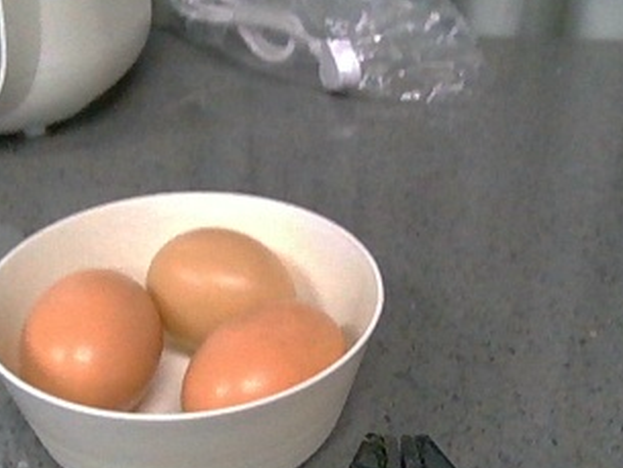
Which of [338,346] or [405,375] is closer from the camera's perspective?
[338,346]

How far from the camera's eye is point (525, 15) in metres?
0.681

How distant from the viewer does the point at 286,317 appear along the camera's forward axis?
0.773 feet

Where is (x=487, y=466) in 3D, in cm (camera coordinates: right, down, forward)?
(5.3, 7.1, 24.4)

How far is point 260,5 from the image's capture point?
60.6 cm

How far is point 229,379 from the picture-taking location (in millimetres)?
215

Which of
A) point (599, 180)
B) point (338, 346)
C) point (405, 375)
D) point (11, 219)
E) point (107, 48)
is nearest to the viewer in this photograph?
point (338, 346)

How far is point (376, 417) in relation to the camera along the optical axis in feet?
0.861

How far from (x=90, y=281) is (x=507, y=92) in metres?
0.373

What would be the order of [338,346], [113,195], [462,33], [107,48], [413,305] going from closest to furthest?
[338,346], [413,305], [113,195], [107,48], [462,33]

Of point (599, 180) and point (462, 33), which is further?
point (462, 33)

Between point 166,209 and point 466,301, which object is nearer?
point 166,209

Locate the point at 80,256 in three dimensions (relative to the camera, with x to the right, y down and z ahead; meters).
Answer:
(-0.077, 0.008, 0.272)

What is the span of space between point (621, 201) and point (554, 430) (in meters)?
0.185

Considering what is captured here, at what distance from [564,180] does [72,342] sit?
28.7cm

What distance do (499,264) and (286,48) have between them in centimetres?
28.0

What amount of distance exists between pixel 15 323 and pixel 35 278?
1.9 cm

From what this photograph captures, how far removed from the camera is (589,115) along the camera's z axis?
515 mm

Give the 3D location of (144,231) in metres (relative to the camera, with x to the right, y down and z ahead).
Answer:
(-0.058, 0.000, 0.285)

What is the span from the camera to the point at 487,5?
2.207 feet

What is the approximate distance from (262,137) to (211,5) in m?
0.203

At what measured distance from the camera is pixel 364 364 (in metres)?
0.287

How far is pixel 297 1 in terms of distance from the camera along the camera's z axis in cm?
57.4
